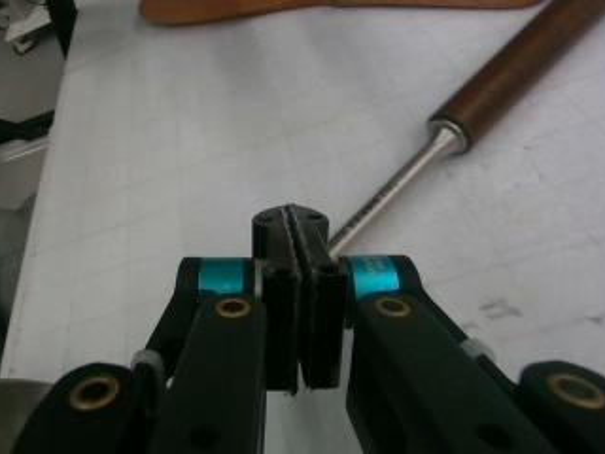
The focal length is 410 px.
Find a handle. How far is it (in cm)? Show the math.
Location: (503, 80)
Edges: (507, 43), (537, 74)
Apparent size = sqrt((537 - 507)**2 + (74 - 43)**2) = 43 px
Actual size ~ 1.5 cm
Depth = focal length * actual size / apparent size = 410 * 1.5 / 43 = 14.3 cm
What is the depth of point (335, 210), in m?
0.142
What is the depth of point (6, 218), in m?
0.275
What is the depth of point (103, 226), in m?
0.173
